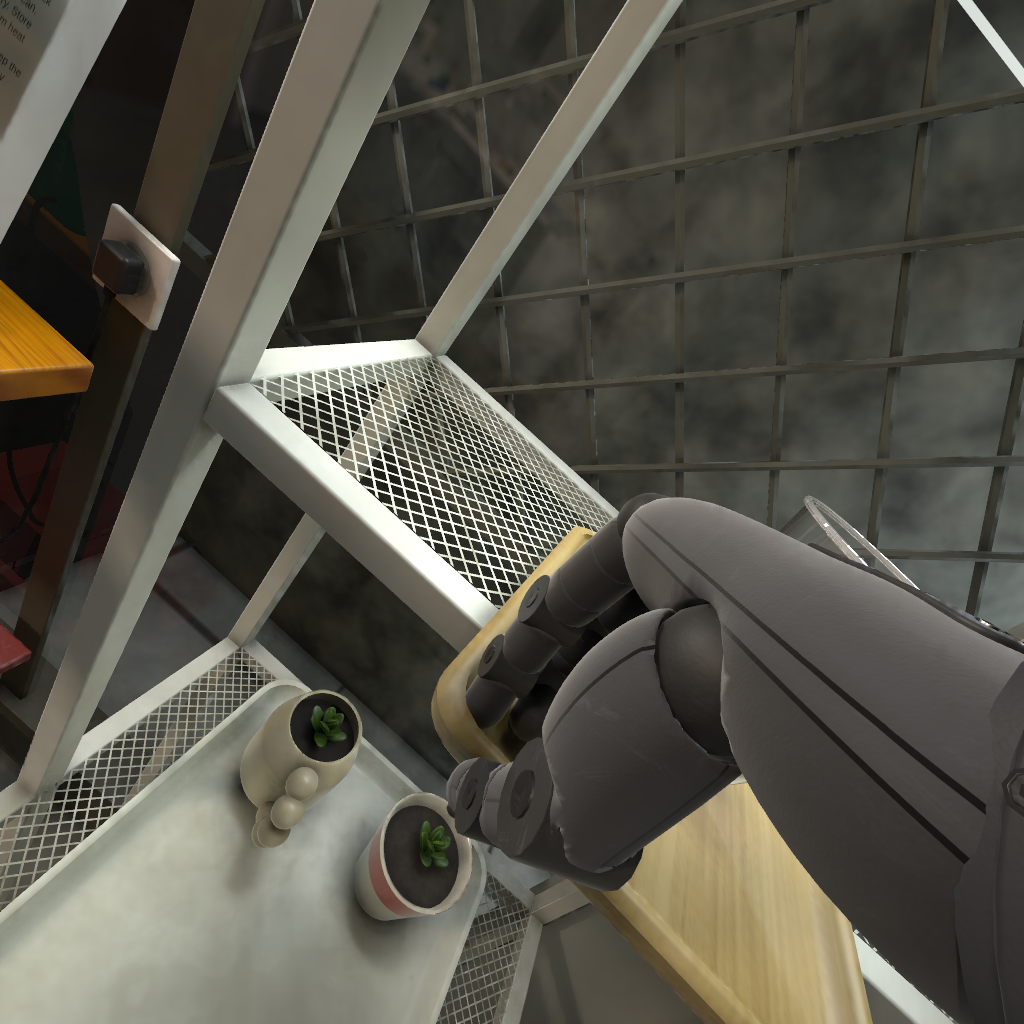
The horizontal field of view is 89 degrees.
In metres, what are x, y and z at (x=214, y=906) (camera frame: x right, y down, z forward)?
(-0.257, 0.340, 0.443)

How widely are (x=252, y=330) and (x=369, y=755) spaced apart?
536 mm

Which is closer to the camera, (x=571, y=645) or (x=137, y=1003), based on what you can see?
(x=571, y=645)

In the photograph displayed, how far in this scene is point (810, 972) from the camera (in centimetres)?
19.5

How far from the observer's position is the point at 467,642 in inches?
9.04

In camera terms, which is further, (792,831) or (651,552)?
(651,552)

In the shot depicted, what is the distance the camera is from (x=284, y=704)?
19.94 inches

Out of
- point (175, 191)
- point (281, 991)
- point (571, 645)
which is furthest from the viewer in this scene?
point (175, 191)

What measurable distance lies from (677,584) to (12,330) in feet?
2.147

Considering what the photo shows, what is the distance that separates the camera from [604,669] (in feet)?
0.291

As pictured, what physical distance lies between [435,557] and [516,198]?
275 mm

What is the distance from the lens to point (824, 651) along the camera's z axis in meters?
0.062

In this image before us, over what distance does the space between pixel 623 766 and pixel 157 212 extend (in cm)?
63.4

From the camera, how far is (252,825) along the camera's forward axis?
500mm

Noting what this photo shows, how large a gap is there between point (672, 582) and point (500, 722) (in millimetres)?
113

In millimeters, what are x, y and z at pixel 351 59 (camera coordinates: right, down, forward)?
(-52, -145, 165)

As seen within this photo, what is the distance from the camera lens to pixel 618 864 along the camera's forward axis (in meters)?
0.096

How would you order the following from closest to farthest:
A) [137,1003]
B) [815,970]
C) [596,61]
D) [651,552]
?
[651,552] < [815,970] < [596,61] < [137,1003]

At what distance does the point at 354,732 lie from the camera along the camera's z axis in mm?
535

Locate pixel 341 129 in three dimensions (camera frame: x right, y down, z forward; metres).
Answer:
(-0.060, -0.134, 0.180)

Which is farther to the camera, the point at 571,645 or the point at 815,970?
the point at 815,970

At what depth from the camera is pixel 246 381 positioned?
242mm

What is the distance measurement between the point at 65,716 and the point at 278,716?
0.539 feet
